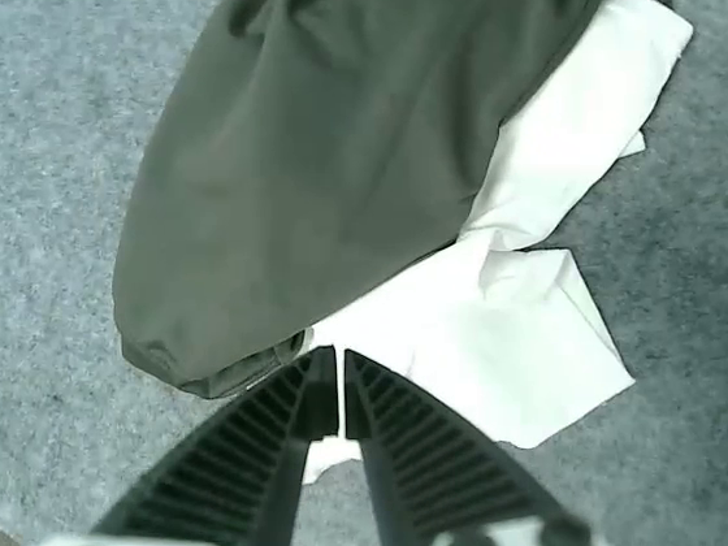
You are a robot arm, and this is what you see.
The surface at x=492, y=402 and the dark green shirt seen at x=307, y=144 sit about 14.1 centimetres from each other.
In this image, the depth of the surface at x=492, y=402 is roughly 26.6 centimetres.
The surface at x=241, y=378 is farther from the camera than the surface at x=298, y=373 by 15.6 centimetres.
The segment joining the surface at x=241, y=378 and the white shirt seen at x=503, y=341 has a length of 12.4 centimetres.
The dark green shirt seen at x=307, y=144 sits 25.3 centimetres from the camera.
